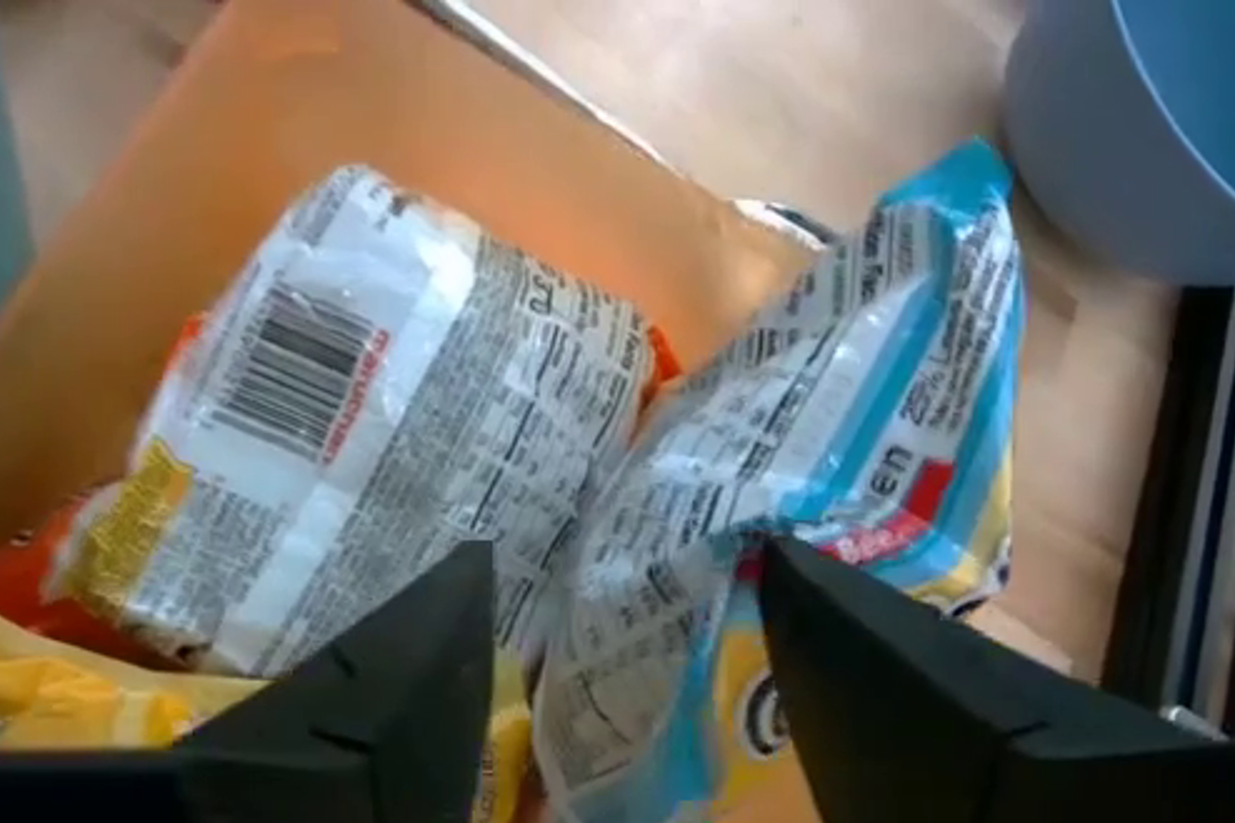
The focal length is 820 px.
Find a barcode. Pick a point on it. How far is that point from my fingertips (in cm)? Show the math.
Where the fingertips would meet: at (647, 583), depth ≈ 10.9 cm
Barcode: at (291, 378), depth ≈ 15.8 cm
Forward = object depth - fingertip depth = 15.8 - 10.9 = 4.9 cm
Right of the fingertips ≈ -6.4 cm
Down from the fingertips ≈ -3.1 cm
Distance = √(forward² + right² + down²) = √(4.9² + (-6.4)² + (-3.1)²) = 8.6 cm
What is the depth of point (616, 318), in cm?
19.3
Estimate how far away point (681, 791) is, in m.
0.114
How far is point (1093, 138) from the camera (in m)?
0.255
